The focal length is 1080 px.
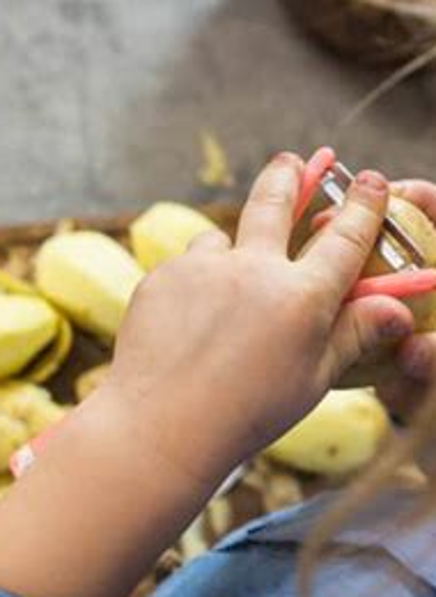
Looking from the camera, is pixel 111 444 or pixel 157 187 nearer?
pixel 111 444

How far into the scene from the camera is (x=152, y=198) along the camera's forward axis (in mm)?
779

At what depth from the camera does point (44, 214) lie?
76cm

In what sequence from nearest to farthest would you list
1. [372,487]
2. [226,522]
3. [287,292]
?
[372,487] < [287,292] < [226,522]

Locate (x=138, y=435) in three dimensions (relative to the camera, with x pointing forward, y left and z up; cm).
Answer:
(44, 3, -6)

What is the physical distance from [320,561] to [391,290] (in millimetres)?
126

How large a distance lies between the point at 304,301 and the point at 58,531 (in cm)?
14

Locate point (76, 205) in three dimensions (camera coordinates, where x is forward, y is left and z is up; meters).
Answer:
(0.77, 0.10, 0.06)

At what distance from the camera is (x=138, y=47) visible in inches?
33.7

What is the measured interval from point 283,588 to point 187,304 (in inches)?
6.0

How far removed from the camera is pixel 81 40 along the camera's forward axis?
85 centimetres

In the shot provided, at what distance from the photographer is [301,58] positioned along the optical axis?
33.8 inches

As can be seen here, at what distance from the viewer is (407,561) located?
456mm

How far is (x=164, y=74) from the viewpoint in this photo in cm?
84

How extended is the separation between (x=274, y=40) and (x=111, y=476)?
0.52 metres

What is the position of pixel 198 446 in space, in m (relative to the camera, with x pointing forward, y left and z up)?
(0.43, 0.01, -0.06)

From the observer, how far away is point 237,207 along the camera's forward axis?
2.47 feet

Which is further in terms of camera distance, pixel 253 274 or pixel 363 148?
pixel 363 148

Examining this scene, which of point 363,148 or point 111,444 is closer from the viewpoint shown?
point 111,444

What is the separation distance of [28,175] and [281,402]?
40 centimetres

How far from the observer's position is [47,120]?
0.81m

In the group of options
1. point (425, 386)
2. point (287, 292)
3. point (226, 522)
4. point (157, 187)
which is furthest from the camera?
point (157, 187)

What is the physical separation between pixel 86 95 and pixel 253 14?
160 mm
